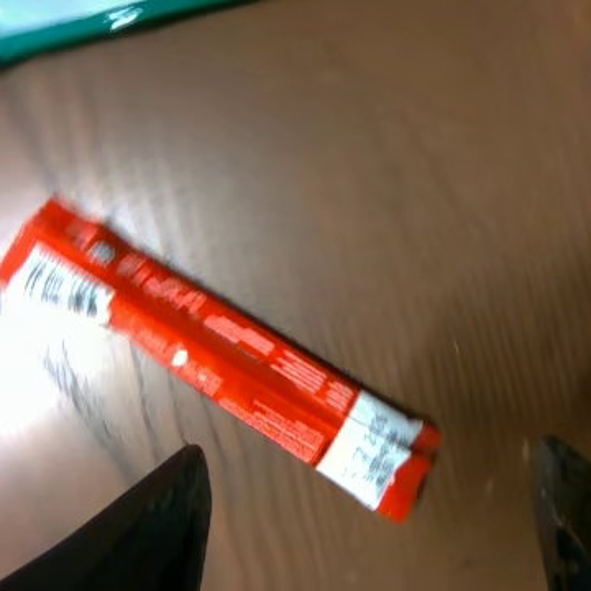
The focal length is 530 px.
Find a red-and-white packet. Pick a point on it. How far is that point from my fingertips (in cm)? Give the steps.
Where the fingertips would meet: at (358, 488), depth ≈ 9.5 cm
Red-and-white packet: at (74, 268), depth ≈ 17.5 cm
Ahead = object depth - fingertip depth = 17.5 - 9.5 = 8.0 cm
Right of the fingertips ≈ -9.4 cm
Down from the fingertips ≈ -4.3 cm
Straight-line distance = √(ahead² + right² + down²) = √(8.0² + (-9.4)² + (-4.3)²) = 13.1 cm
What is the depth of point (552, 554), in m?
0.08
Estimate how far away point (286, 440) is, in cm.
17.8
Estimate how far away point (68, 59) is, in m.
0.18
